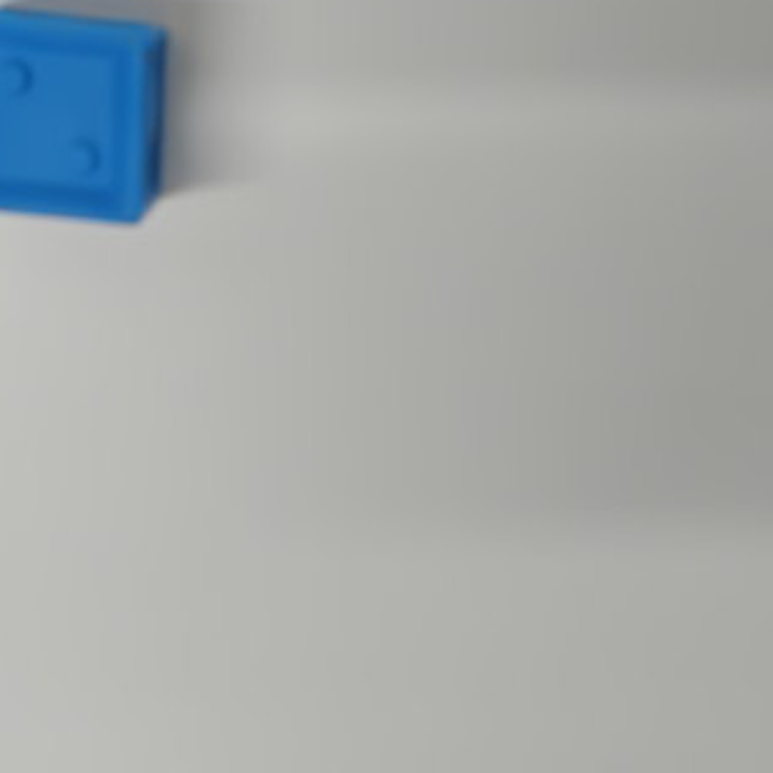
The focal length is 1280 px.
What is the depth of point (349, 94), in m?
0.41
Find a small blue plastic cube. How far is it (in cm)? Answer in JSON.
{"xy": [54, 92], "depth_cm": 35.7}
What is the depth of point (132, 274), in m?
0.42
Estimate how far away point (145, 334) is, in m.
0.42
